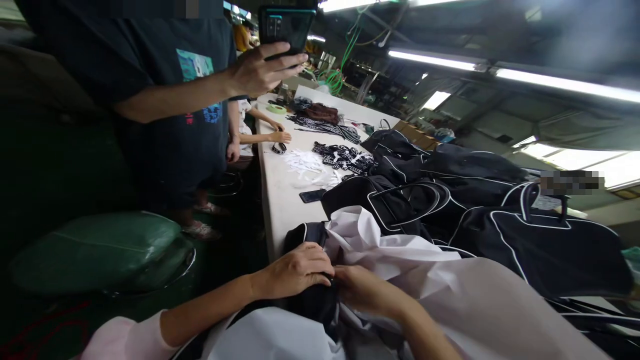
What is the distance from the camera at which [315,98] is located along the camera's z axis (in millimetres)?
1744

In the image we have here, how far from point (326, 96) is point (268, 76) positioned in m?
1.826

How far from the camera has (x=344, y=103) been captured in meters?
2.008

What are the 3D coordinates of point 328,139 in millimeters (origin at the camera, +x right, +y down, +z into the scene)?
(62, -459, 1380)

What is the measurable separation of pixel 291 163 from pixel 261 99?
132.3cm

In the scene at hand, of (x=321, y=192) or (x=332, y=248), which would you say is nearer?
(x=332, y=248)

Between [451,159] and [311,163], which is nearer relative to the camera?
[451,159]

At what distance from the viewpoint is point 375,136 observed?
1.527 m

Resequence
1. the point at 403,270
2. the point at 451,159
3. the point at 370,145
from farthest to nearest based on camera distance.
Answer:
the point at 370,145 > the point at 451,159 > the point at 403,270

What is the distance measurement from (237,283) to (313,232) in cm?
17.8

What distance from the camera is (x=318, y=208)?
2.473ft

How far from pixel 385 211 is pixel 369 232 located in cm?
22.3

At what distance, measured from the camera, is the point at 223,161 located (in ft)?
2.483

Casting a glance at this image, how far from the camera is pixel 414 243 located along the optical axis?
1.109 feet

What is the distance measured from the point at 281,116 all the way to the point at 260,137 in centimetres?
80.9

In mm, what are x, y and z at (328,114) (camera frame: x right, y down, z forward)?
(81, -889, 1620)

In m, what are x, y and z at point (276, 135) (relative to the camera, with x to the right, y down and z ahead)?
(-0.259, -0.338, 0.912)

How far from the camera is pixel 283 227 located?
61.2 cm

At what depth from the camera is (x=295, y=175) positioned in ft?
2.911

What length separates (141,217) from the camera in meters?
0.638

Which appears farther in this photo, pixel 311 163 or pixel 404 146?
pixel 404 146

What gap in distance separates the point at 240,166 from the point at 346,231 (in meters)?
1.055

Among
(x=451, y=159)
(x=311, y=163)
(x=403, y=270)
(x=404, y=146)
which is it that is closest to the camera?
(x=403, y=270)
